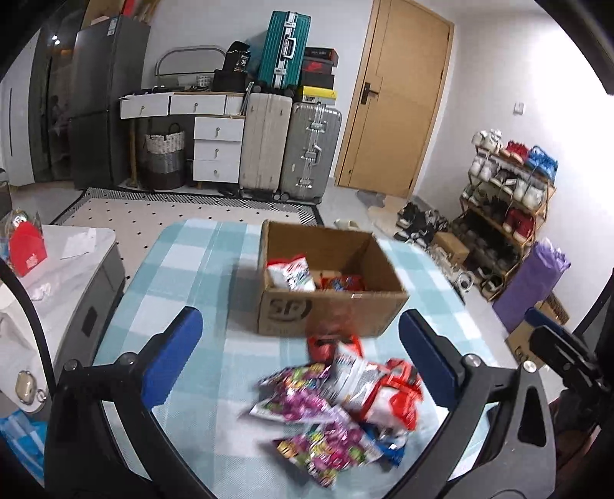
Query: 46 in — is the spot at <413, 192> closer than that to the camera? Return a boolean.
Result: false
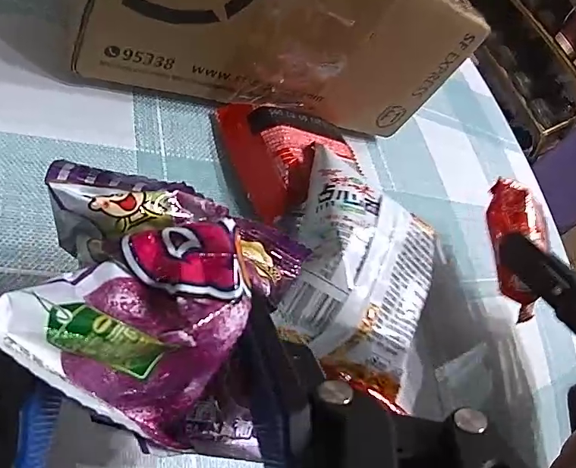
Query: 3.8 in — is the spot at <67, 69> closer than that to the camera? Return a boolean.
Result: false
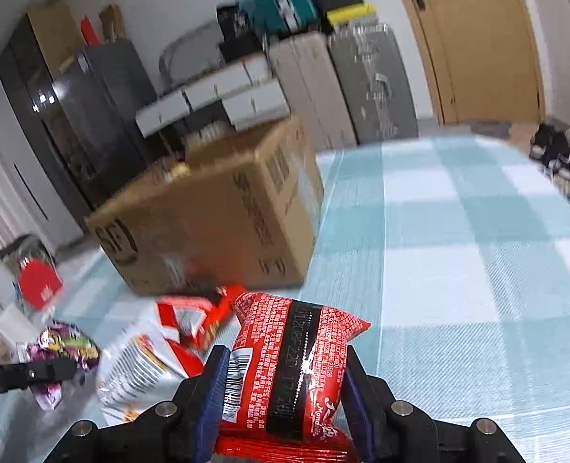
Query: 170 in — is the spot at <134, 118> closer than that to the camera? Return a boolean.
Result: true
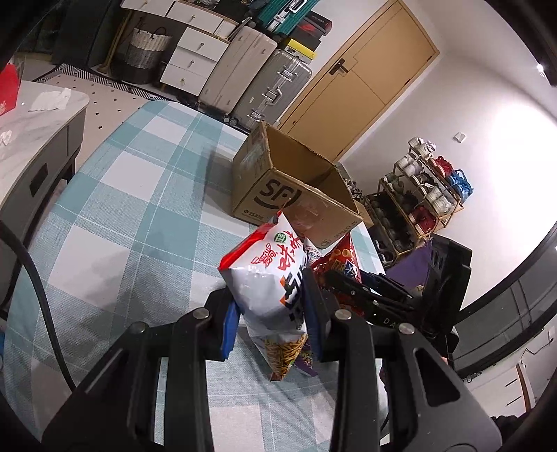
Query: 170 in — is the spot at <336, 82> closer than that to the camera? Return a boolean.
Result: true
